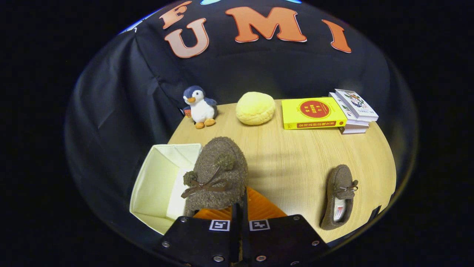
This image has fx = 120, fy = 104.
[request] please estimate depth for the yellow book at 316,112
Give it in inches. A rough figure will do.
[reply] 16
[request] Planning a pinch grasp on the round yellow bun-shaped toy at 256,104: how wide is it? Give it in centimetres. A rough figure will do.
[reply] 16
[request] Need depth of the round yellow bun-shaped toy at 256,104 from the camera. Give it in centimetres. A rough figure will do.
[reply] 45
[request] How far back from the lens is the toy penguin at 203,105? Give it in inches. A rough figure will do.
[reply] 21
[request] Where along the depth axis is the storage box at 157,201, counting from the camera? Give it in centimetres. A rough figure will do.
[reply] 27
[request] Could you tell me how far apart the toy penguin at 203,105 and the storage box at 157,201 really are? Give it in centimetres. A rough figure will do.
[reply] 51
